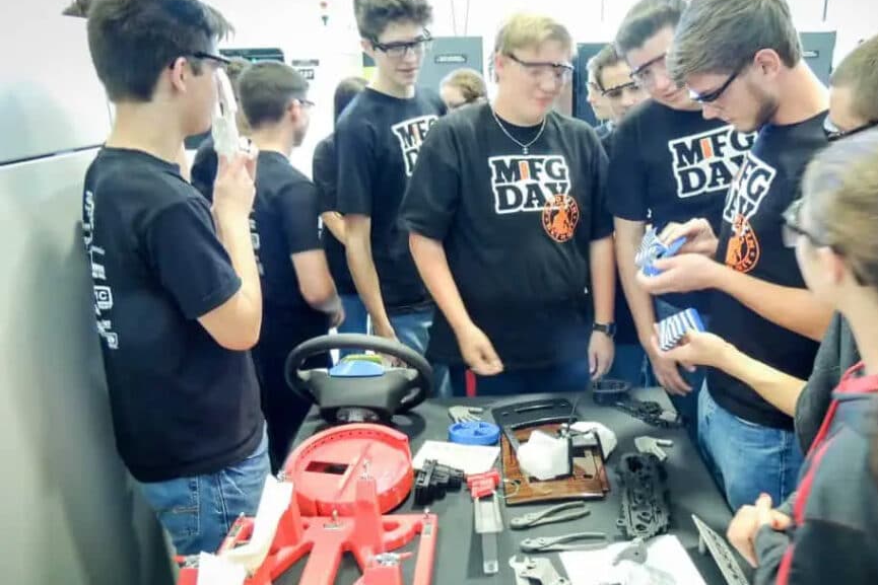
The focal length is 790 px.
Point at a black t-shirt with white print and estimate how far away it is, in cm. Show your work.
Pixel: (161, 321)
Endpoints: (127, 150), (199, 471)
Size in pixels = √((199 - 127)² + (471 - 150)²) = 329 px
True size ≈ 50.7 cm
Depth = focal length × true size / size in pixels = 790 × 50.7 / 329 = 121.7 cm
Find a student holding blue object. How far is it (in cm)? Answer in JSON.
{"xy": [750, 246], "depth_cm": 130.7}
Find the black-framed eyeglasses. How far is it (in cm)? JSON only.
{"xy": [860, 129], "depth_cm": 115.2}
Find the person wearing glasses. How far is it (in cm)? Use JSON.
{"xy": [175, 269], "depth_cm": 116.7}
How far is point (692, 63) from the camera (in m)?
1.296
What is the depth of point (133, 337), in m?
1.225
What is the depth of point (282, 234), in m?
1.830
